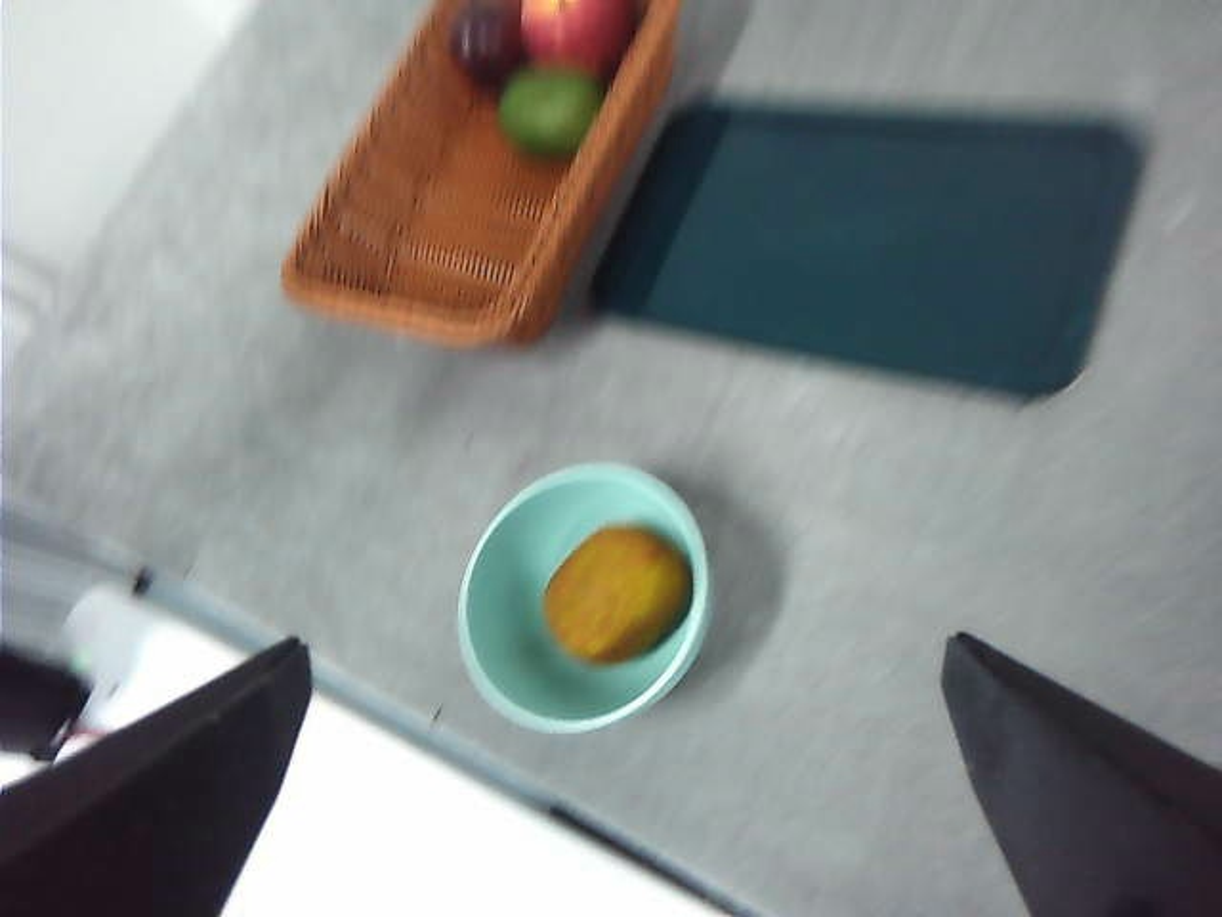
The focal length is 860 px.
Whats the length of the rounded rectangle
About 262 mm, I think.
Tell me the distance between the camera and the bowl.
Somewhere near 413 mm.
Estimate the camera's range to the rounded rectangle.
The camera is 449 mm from the rounded rectangle.
